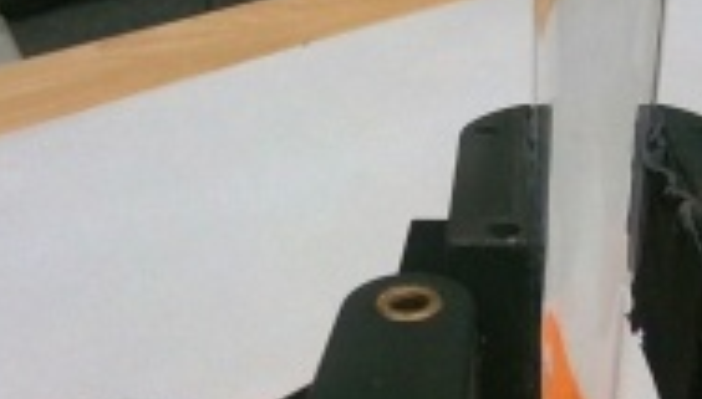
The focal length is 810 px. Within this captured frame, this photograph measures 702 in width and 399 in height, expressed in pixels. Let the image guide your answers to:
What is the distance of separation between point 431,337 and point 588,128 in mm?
25

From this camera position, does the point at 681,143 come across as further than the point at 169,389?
No

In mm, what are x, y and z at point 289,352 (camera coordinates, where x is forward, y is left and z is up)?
(283, 19, -51)

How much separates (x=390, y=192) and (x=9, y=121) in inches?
7.86

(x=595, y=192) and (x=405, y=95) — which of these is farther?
(x=405, y=95)

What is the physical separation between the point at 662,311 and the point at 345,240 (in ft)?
0.798

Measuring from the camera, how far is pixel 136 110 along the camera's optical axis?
398 mm

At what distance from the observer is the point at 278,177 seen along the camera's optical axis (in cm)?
35.5

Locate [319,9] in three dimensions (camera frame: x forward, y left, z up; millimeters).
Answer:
(512, 18, 119)

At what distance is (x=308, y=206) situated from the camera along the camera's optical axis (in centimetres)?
34.0

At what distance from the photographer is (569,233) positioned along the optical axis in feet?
0.265

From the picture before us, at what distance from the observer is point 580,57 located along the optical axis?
0.071 m

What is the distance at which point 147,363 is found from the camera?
284mm

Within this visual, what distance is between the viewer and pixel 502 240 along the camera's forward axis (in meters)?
0.076

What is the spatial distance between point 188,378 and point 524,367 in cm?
21.3

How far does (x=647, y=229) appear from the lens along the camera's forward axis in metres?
0.084

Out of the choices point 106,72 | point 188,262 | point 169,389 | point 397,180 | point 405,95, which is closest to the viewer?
point 169,389

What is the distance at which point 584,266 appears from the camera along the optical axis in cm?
8.2

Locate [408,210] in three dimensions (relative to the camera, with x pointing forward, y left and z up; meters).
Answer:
(0.335, -0.025, -0.004)

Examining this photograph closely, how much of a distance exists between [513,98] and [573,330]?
320 millimetres

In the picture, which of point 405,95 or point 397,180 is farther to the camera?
point 405,95

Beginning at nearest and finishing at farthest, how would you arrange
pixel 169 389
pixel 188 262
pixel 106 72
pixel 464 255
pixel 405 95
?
pixel 464 255, pixel 169 389, pixel 188 262, pixel 405 95, pixel 106 72
